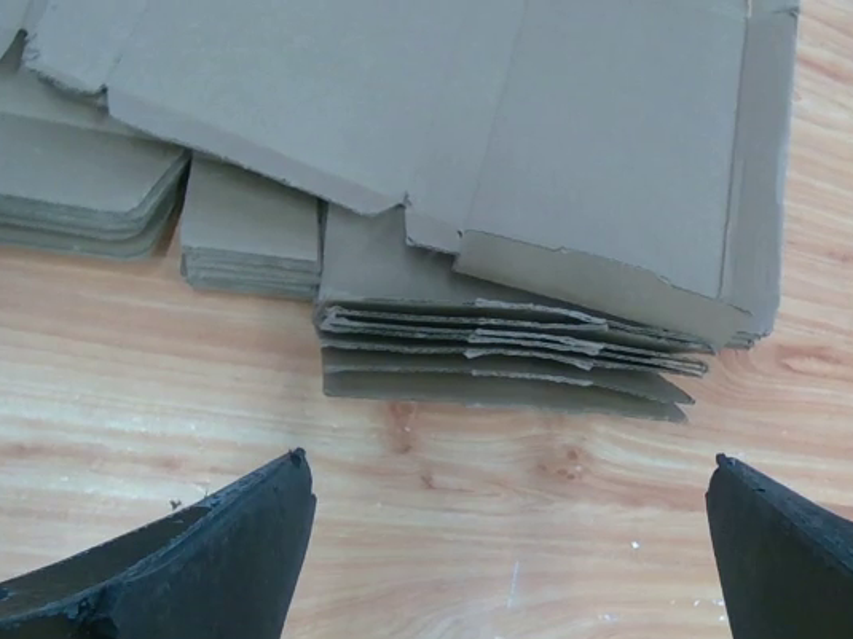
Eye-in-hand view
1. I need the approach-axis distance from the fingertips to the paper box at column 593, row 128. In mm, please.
Approximately 267 mm.
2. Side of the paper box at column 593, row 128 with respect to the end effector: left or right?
Right.
